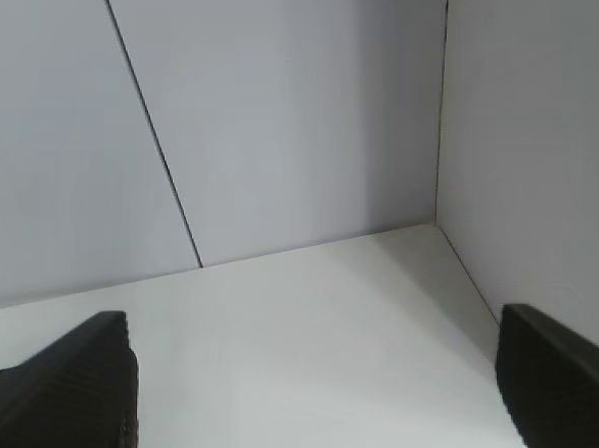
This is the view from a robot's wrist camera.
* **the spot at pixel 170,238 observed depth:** 725mm
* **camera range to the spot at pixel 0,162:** 618mm
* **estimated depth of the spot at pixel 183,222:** 713mm
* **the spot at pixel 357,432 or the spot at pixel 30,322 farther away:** the spot at pixel 30,322
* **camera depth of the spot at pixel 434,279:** 684mm
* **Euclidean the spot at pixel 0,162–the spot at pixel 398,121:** 480mm
